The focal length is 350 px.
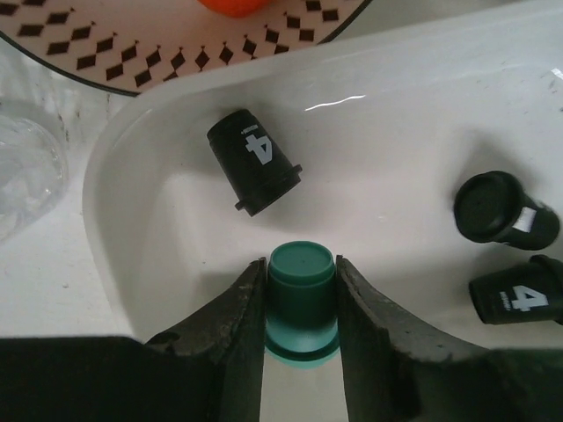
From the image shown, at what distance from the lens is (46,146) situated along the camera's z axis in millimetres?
177

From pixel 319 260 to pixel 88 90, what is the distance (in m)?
0.142

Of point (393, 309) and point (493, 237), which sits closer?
point (393, 309)

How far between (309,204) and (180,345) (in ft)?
0.403

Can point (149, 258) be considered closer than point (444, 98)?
No

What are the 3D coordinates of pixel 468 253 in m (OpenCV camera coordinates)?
(0.104, 0.023, 0.192)

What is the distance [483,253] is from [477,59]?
102mm

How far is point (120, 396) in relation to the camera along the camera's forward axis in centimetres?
3.5

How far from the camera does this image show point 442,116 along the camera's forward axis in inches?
6.77

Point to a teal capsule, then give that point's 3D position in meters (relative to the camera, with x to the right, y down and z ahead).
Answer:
(302, 308), at (0.007, 0.034, 0.124)

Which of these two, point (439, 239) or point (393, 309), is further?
point (439, 239)

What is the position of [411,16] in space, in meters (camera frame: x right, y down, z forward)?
(0.061, -0.092, 0.161)

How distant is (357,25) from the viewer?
6.40 inches

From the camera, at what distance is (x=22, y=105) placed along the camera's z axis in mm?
172

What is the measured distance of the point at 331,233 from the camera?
0.188m

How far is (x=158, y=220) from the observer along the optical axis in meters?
0.185

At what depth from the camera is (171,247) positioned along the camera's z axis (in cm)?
18.9
